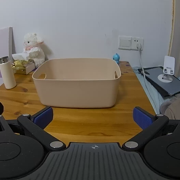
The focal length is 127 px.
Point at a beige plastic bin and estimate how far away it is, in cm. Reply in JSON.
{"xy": [77, 91], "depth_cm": 38.2}
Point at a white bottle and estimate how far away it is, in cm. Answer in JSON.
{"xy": [6, 73], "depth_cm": 49.4}
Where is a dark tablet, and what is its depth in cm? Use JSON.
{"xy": [173, 87], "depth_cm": 62.5}
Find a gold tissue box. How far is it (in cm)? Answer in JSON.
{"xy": [23, 65], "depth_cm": 66.6}
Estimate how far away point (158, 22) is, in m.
0.739
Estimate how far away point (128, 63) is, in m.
0.832
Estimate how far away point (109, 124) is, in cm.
36.5
